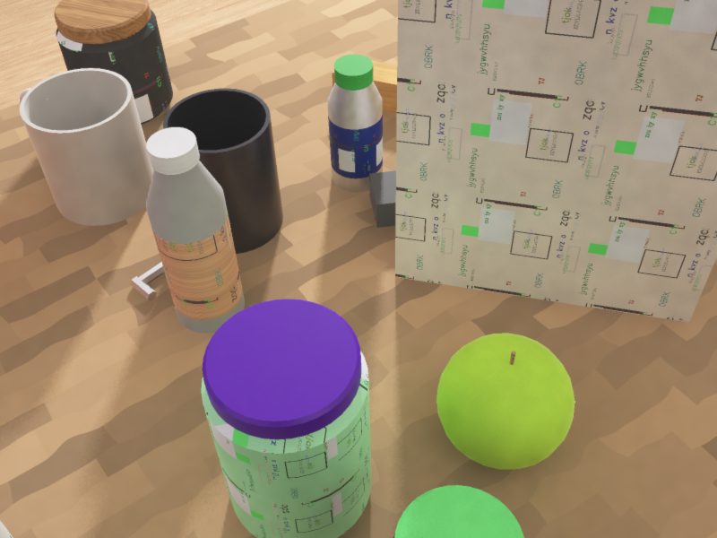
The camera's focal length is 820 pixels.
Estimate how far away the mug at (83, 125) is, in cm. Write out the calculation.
Actual size ≈ 12.6 cm
Opposite edges: (66, 72), (115, 221)
Size in the image = √((115 − 66)² + (221 − 72)²) = 157 px
Depth = focal length × actual size / size in the image = 820 × 12.6 / 157 = 65.8 cm
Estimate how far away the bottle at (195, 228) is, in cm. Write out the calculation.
Actual size ≈ 4.9 cm
Opposite edges: (155, 240), (228, 219)
Size in the image = √((228 − 155)² + (240 − 219)²) = 76 px
Depth = focal length × actual size / size in the image = 820 × 4.9 / 76 = 52.9 cm
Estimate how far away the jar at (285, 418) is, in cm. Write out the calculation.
Actual size ≈ 8.3 cm
Opposite edges: (208, 421), (369, 416)
Size in the image = √((369 − 208)² + (421 − 416)²) = 161 px
Depth = focal length × actual size / size in the image = 820 × 8.3 / 161 = 42.3 cm
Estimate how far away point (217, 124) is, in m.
0.644
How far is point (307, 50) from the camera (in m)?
0.844
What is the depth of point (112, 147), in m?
0.627
